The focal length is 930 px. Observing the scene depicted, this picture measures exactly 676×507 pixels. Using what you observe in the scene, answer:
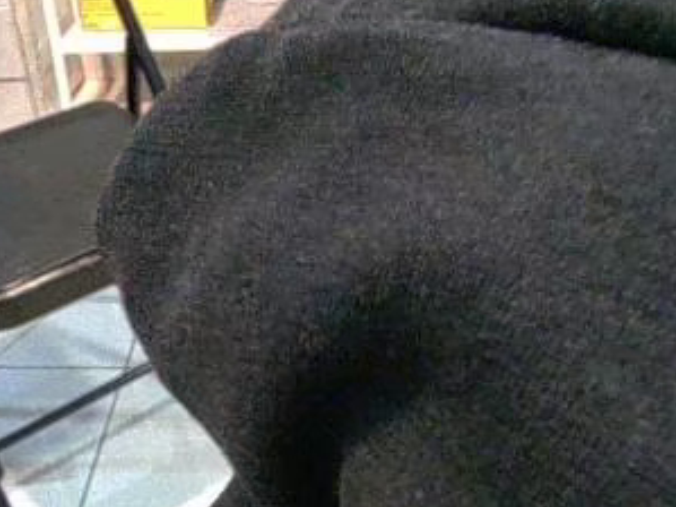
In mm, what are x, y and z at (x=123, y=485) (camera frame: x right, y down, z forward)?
(-272, 292, 1126)

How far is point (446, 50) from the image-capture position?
7.3cm

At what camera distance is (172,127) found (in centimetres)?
8.7

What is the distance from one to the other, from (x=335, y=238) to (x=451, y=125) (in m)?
0.012

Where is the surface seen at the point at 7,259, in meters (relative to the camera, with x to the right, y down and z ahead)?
(-0.320, 0.006, 0.876)

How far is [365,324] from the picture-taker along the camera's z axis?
6.6 centimetres

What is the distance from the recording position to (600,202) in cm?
6.4

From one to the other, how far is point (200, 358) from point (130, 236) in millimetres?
18

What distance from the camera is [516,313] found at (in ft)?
0.201

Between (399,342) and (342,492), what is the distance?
1.3 centimetres

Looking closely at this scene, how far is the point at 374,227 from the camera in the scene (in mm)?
68

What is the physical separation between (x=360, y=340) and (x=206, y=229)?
21mm

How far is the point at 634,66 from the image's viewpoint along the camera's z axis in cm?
6.9

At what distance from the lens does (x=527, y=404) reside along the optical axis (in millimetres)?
60

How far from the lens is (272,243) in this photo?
73 millimetres

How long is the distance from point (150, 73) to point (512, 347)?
1.130 m

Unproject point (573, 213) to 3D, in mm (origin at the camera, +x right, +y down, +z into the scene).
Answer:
(16, -3, 64)
